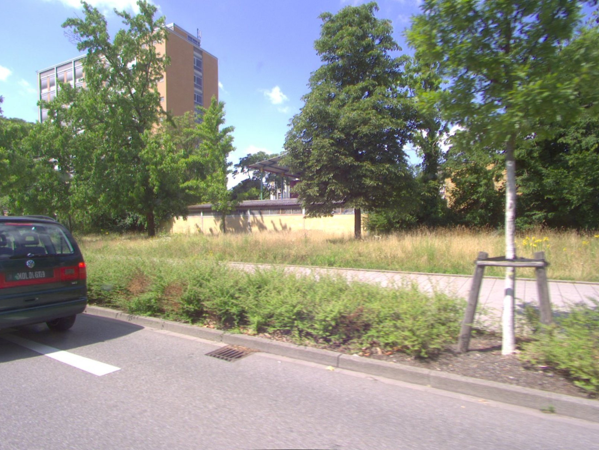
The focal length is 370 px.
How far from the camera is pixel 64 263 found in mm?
5127

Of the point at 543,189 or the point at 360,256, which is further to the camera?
the point at 543,189

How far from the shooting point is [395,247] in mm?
14246

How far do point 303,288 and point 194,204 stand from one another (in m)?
36.7

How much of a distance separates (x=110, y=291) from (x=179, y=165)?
15380mm

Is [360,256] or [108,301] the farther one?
[360,256]

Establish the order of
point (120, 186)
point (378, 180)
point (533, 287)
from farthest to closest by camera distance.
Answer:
1. point (120, 186)
2. point (378, 180)
3. point (533, 287)

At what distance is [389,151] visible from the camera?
1696 cm

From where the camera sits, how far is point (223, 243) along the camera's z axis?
16.2m

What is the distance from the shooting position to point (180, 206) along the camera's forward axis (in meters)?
25.5

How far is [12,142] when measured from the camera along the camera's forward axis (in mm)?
11698

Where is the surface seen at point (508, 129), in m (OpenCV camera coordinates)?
(2.21, -0.97, 3.95)

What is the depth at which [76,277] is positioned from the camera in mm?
5278

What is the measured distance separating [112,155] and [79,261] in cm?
2124

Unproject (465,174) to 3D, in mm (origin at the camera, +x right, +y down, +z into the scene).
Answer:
(9380, -2748, 21052)

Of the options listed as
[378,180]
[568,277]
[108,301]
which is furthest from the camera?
[378,180]

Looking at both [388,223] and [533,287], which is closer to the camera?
[533,287]

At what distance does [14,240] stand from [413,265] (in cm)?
967

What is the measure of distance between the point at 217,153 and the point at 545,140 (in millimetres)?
17775

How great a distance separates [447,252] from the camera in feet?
38.5

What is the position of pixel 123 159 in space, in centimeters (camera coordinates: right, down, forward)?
(-1129, -400, 2344)

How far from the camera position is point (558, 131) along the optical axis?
3760mm

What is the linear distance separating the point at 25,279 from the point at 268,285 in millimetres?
3318
